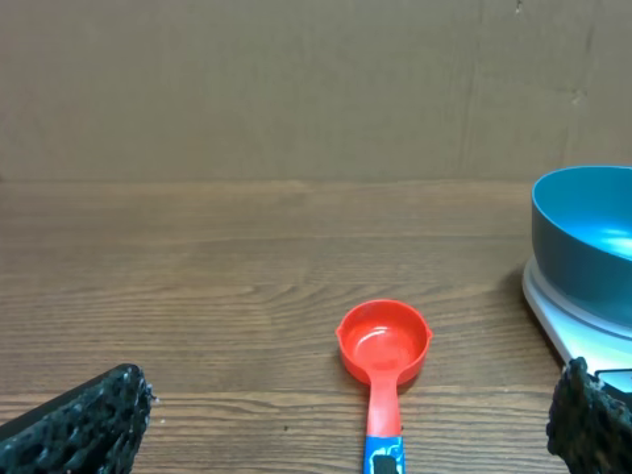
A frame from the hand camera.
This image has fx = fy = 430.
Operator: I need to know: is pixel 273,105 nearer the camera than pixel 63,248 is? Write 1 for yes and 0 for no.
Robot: 0
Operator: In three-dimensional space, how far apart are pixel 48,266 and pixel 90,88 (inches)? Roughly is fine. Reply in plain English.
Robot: It comes to 10 in.
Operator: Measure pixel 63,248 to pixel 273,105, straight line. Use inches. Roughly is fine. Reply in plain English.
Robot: It's about 12 in.
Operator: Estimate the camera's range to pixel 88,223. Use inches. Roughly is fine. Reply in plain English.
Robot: That's 21 in.
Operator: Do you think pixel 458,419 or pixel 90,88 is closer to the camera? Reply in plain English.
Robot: Pixel 458,419, it seems.
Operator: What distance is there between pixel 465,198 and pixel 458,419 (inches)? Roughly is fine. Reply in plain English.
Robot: Somewhere around 13 in.
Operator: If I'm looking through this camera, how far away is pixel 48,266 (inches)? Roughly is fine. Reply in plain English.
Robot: 18 in from the camera.
